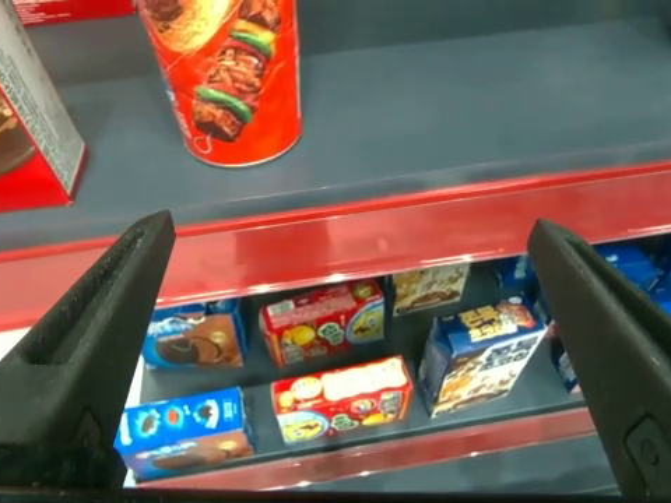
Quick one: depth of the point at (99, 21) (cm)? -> Roughly 33.7 cm
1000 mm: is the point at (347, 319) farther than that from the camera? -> No
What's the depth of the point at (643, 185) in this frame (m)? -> Roughly 0.232 m
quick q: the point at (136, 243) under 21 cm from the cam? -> Yes
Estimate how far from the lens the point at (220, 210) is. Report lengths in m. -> Roughly 0.223 m
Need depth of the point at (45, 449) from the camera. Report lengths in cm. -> Roughly 6.6 cm
